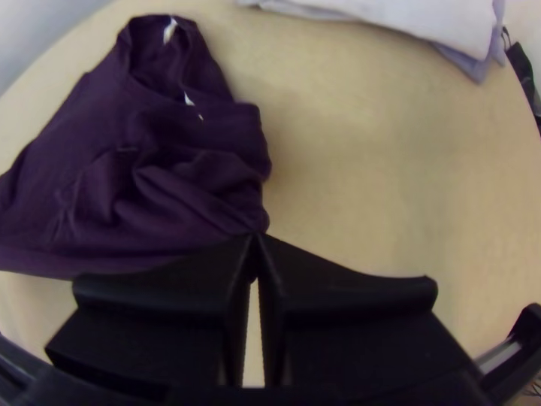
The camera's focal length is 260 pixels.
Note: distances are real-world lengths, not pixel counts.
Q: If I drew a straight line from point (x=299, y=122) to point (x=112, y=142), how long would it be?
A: 18.5 centimeters.
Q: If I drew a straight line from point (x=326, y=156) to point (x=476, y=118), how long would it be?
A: 18.1 centimeters.
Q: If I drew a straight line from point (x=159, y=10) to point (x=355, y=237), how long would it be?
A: 37.4 centimeters.
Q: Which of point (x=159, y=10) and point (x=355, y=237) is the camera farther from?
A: Point (x=159, y=10).
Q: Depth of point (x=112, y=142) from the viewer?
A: 21.7 centimeters.
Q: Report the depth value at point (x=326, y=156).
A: 22.5 centimeters.
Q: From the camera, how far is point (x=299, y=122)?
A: 22.9 centimeters.
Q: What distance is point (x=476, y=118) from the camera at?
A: 20.2 centimeters.
